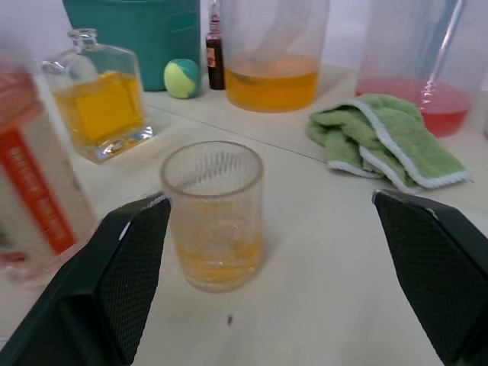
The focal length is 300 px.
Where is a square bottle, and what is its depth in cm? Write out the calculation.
Position in the image: (100, 104)
Opposite edges: (59, 108), (139, 73)
Span in the image = √((139 - 59)² + (108 - 73)²) = 87 px
Actual span ≈ 10.4 cm
Distance = focal length · actual span / span in the image = 300 · 10.4 / 87 = 35.9 cm
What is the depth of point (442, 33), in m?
0.342
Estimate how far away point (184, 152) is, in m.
0.217
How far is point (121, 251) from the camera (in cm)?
6.4
